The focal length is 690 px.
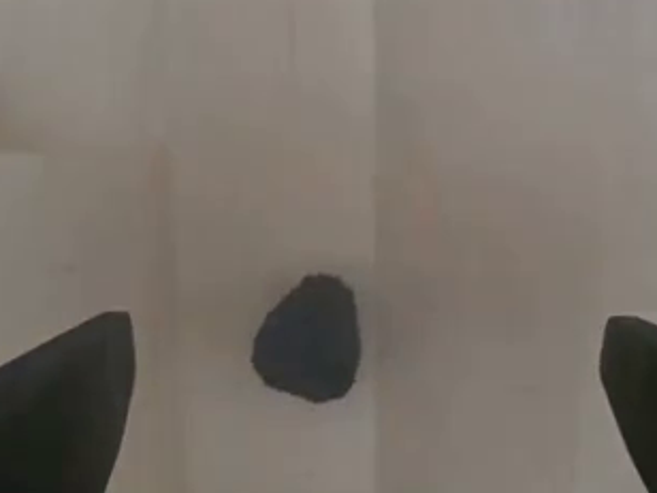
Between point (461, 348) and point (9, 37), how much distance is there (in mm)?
123

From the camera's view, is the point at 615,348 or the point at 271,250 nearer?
the point at 615,348

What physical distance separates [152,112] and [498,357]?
0.096 meters

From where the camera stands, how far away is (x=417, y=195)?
157mm

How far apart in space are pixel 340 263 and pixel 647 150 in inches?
2.85

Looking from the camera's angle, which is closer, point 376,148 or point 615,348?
point 615,348

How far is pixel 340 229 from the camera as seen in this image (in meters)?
0.158

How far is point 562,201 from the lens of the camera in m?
0.158

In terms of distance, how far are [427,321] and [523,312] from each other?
0.87 inches

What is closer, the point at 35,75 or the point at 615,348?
the point at 615,348

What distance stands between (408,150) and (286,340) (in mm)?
50

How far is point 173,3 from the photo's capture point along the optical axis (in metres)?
0.150

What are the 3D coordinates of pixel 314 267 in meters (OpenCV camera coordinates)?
(-0.003, 0.005, 0.159)

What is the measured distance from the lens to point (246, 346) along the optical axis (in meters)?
0.161

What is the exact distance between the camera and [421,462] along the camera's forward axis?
6.54 inches

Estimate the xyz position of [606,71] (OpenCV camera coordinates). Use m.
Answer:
(0.061, -0.038, 0.154)

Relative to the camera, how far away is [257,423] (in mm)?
164

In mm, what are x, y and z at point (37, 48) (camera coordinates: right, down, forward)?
(-64, -44, 150)

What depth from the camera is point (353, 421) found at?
0.539 feet

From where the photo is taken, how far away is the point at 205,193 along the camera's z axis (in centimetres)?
15.6

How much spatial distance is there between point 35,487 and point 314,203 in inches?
3.55
